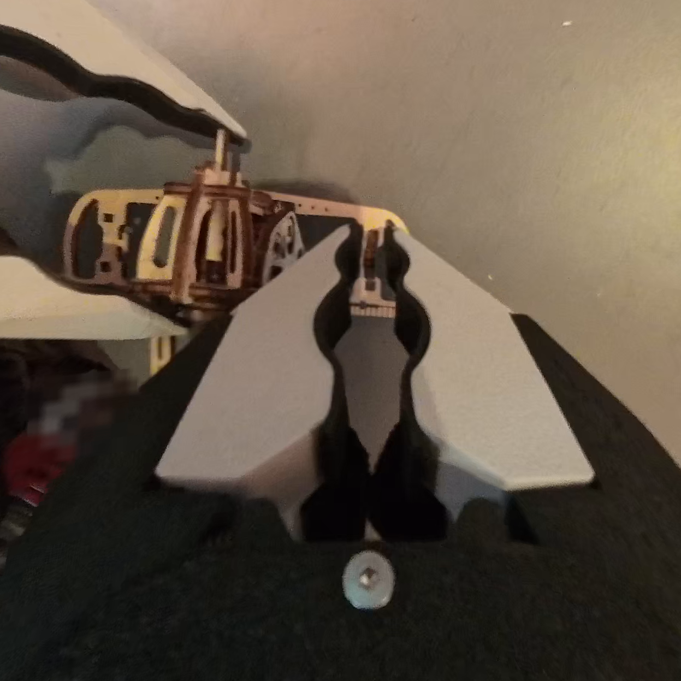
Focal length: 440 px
[request] Guess how far the model at (193,251) is from the lens.
[reply] 5.0 in
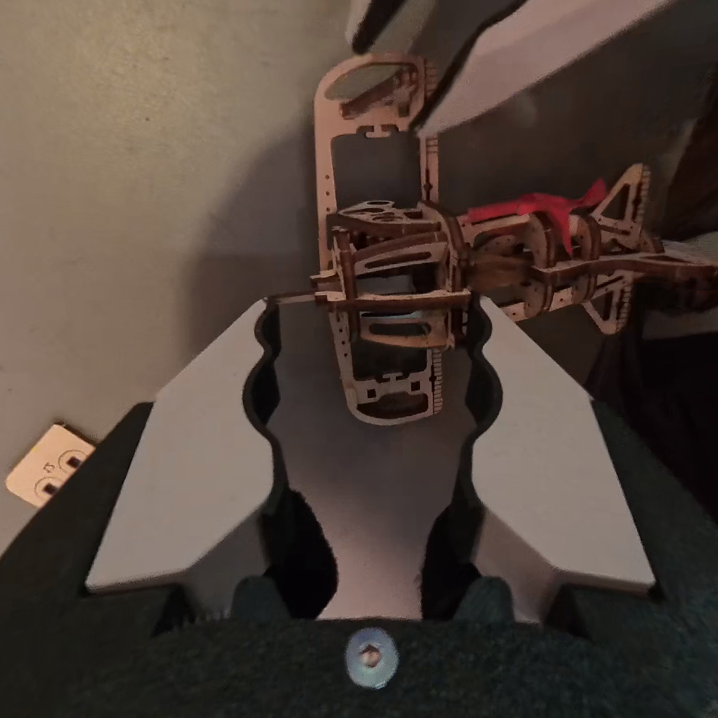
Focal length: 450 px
[request] Guess how far the wooden model plane at (399,265) is from the lens.
[reply] 5.1 in
